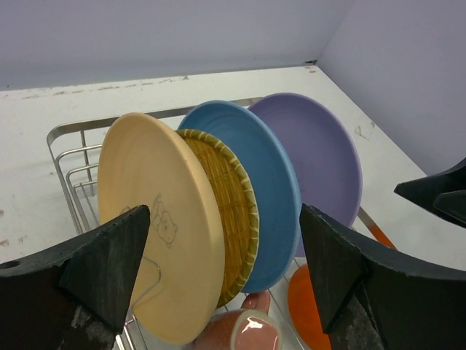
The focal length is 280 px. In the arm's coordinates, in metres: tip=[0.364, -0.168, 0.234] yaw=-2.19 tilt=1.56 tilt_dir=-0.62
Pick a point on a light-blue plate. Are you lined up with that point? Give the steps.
Light-blue plate: pixel (256, 146)
Going straight down, the gripper lands at: (184, 291)
Error right in the picture ≈ 0.042 m
Error up in the picture ≈ 0.117 m
Picture right, in the arm's axes = (cos(yaw), sin(yaw)) = (cos(-2.19), sin(-2.19)) = (-0.580, -0.814)
Picture up, in the arm's axes = (-sin(yaw), cos(yaw)) = (0.814, -0.580)
Move = error right * picture right + error up * picture up = 0.042 * (-0.580, -0.814) + 0.117 * (0.814, -0.580) = (0.071, -0.102) m
Goal = tip + move = (0.364, -0.168) + (0.071, -0.102) = (0.435, -0.270) m
Length of the move = sqrt(0.071^2 + (-0.102)^2) = 0.124 m
Lined up (within 0.02 m)? 0.124 >= 0.02, so no
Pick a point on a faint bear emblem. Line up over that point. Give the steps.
Faint bear emblem: pixel (164, 225)
Going straight down, the gripper lands at: (184, 291)
Error right in the picture ≈ -0.024 m
Error up in the picture ≈ 0.056 m
Picture right, in the arm's axes = (cos(yaw), sin(yaw)) = (cos(-2.19), sin(-2.19)) = (-0.580, -0.814)
Picture up, in the arm's axes = (-sin(yaw), cos(yaw)) = (0.814, -0.580)
Move = error right * picture right + error up * picture up = -0.024 * (-0.580, -0.814) + 0.056 * (0.814, -0.580) = (0.060, -0.013) m
Goal = tip + move = (0.364, -0.168) + (0.060, -0.013) = (0.424, -0.181) m
Length of the move = sqrt(0.060^2 + (-0.013)^2) = 0.061 m
Already lined up (within 0.02 m)? 0.061 >= 0.02, so no
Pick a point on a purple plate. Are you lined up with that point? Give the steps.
Purple plate: pixel (316, 141)
Going straight down, the gripper lands at: (184, 291)
Error right in the picture ≈ 0.121 m
Error up in the picture ≈ 0.163 m
Picture right, in the arm's axes = (cos(yaw), sin(yaw)) = (cos(-2.19), sin(-2.19)) = (-0.580, -0.814)
Picture up, in the arm's axes = (-sin(yaw), cos(yaw)) = (0.814, -0.580)
Move = error right * picture right + error up * picture up = 0.121 * (-0.580, -0.814) + 0.163 * (0.814, -0.580) = (0.063, -0.193) m
Goal = tip + move = (0.364, -0.168) + (0.063, -0.193) = (0.427, -0.361) m
Length of the move = sqrt(0.063^2 + (-0.193)^2) = 0.203 m
Lined up (within 0.02 m)? 0.203 >= 0.02, so no
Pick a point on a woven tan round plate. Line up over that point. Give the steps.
Woven tan round plate: pixel (227, 175)
Going straight down, the gripper lands at: (184, 291)
Error right in the picture ≈ 0.019 m
Error up in the picture ≈ 0.090 m
Picture right, in the arm's axes = (cos(yaw), sin(yaw)) = (cos(-2.19), sin(-2.19)) = (-0.580, -0.814)
Picture up, in the arm's axes = (-sin(yaw), cos(yaw)) = (0.814, -0.580)
Move = error right * picture right + error up * picture up = 0.019 * (-0.580, -0.814) + 0.090 * (0.814, -0.580) = (0.062, -0.068) m
Goal = tip + move = (0.364, -0.168) + (0.062, -0.068) = (0.426, -0.236) m
Length of the move = sqrt(0.062^2 + (-0.068)^2) = 0.092 m
Already lined up (within 0.02 m)? 0.092 >= 0.02, so no
